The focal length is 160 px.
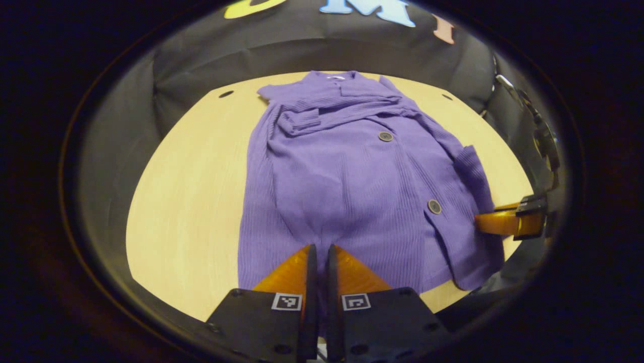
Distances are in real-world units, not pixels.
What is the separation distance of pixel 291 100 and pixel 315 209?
0.772 feet

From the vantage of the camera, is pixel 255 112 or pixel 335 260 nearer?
pixel 335 260

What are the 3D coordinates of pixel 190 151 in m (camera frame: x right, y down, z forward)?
(-0.268, -0.071, 0.244)

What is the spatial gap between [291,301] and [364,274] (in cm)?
5.8

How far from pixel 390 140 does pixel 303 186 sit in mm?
158

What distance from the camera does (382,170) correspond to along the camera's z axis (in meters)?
0.197

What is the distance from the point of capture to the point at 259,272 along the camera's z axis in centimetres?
12.4

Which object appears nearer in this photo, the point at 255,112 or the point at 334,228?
the point at 334,228

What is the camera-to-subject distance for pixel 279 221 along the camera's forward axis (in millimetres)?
161

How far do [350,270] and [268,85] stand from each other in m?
0.475

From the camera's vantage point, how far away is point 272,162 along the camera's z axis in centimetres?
20.9

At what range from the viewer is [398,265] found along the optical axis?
0.415 ft

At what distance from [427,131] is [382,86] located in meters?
0.192

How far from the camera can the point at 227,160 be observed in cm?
22.2

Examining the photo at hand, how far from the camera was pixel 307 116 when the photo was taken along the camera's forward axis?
252 millimetres

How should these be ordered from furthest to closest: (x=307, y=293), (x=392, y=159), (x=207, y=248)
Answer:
(x=392, y=159) → (x=207, y=248) → (x=307, y=293)

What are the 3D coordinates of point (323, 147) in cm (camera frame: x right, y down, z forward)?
(0.2, -5.4, 22.4)

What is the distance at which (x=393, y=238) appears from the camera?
0.144 meters

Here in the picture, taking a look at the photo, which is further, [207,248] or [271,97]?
[271,97]

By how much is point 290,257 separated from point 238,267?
0.063 metres

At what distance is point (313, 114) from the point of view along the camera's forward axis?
0.253 metres

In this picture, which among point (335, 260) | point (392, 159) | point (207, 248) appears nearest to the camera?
point (335, 260)

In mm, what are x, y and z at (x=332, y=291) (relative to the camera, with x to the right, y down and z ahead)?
(6, 75, 76)
